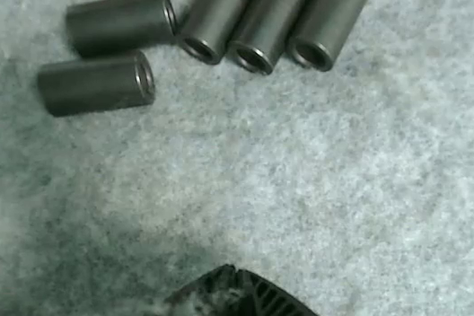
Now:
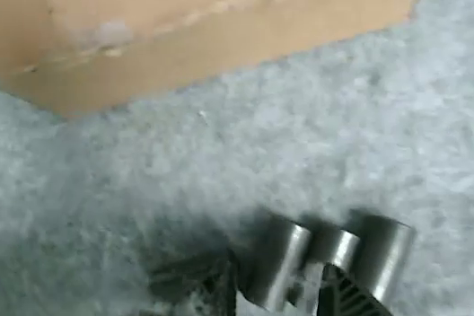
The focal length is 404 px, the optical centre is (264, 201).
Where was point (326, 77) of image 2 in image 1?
out of view
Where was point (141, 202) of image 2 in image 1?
out of view
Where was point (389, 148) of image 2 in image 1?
out of view
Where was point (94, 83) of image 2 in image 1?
out of view
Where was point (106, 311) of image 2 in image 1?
[14, 61]
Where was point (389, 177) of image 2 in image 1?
out of view
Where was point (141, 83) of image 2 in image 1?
out of view
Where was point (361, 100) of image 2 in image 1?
out of view
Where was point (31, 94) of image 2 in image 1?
out of view
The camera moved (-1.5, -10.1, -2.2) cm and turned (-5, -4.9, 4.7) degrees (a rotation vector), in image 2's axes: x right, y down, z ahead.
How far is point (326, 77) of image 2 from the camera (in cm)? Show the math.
Same point in image 1: out of view, so can't triangulate
Depth by eye ~ 16.6 cm
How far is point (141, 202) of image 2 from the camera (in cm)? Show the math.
Same point in image 1: out of view, so can't triangulate
Depth by eye ~ 17.1 cm
